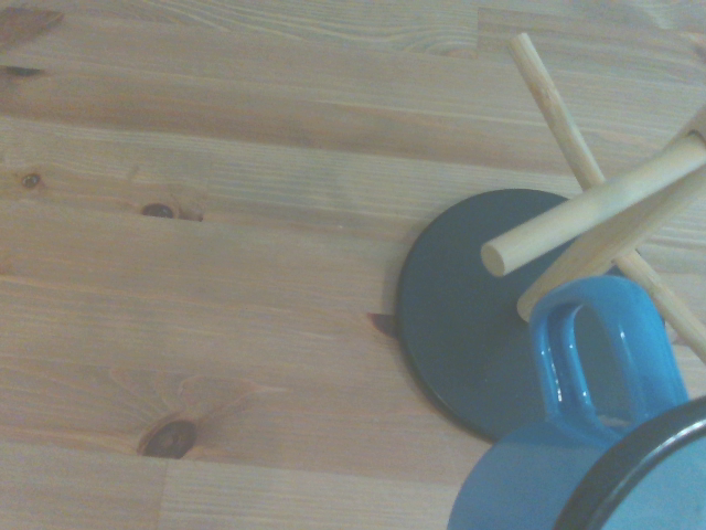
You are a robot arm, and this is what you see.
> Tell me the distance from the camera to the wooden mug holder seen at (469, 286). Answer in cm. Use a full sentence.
The camera sees the wooden mug holder seen at (469, 286) at a depth of 38.8 centimeters.
